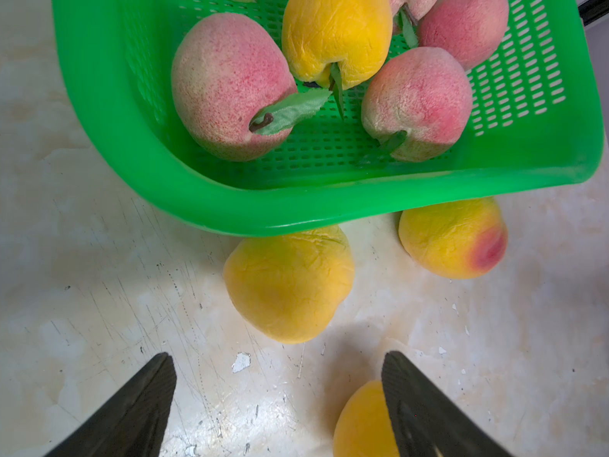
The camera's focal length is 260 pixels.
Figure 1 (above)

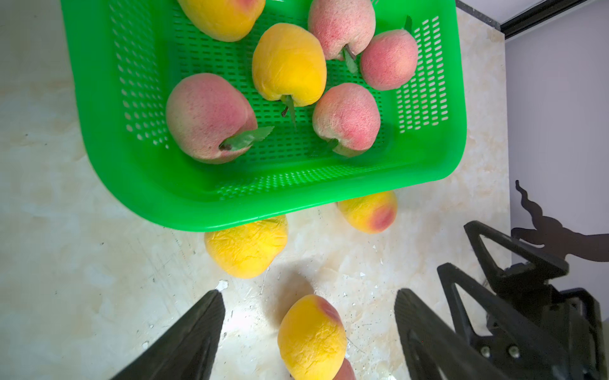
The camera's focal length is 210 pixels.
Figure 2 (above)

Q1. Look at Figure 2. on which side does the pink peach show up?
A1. left

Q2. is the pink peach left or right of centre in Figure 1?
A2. right

